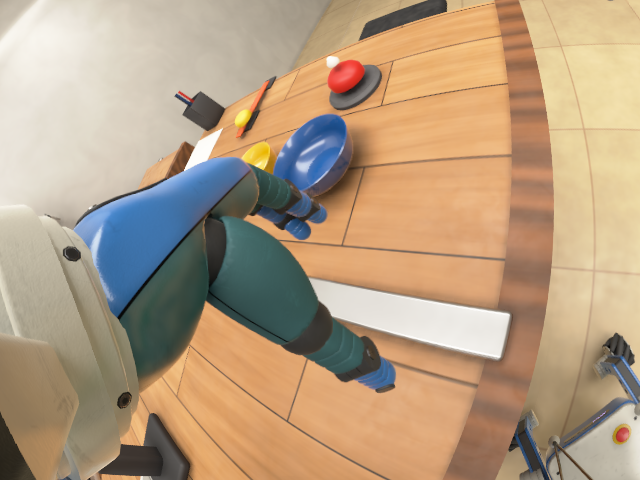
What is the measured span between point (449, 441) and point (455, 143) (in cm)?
35.3

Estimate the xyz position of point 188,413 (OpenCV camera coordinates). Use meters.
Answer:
(-0.272, 0.359, 0.513)

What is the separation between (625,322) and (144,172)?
2.723m

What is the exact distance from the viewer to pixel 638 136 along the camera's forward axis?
2.153 feet

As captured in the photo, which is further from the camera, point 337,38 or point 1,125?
point 337,38

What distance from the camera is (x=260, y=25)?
2490 mm

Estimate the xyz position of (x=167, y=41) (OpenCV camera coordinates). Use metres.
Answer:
(-1.244, -1.620, 1.869)

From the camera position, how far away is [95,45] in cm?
145.6

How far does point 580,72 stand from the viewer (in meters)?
0.886

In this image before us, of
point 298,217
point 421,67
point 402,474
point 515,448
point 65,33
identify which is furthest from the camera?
point 65,33

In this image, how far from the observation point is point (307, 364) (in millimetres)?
381

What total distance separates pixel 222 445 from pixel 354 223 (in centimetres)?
43.7

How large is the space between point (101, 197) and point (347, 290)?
2.069 meters

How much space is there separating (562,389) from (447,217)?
84.5cm

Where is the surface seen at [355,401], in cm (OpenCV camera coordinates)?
(4.1, 18.8, 31.6)

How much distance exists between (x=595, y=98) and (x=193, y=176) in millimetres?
1560

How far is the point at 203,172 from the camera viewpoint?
98mm

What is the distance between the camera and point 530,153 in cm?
27.8

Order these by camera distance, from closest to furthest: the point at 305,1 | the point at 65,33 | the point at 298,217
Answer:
the point at 298,217 → the point at 65,33 → the point at 305,1

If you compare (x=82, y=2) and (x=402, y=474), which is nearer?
(x=402, y=474)

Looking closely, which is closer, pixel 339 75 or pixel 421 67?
pixel 421 67

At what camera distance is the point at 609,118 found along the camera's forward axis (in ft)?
2.499

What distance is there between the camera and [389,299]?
0.326 metres
